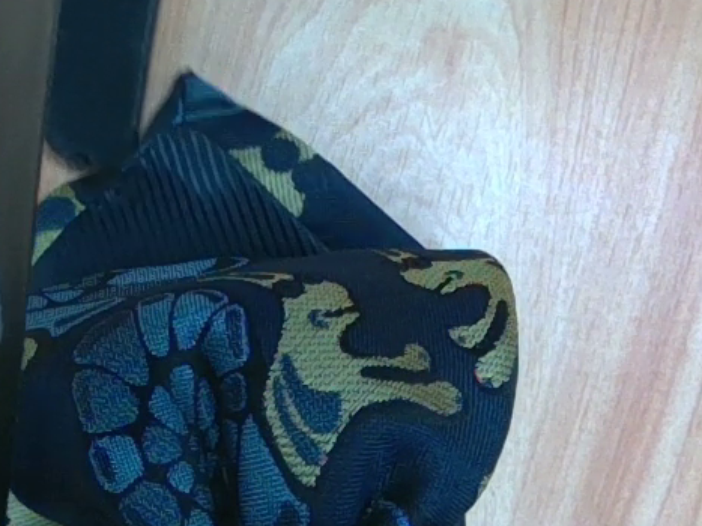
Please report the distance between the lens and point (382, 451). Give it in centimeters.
10.9cm, roughly.

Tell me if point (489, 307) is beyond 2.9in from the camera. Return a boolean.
True

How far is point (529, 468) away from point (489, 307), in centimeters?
They're about 5.3cm apart.

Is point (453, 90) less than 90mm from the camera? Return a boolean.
False

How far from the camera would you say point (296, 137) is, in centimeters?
The depth is 16.3cm.

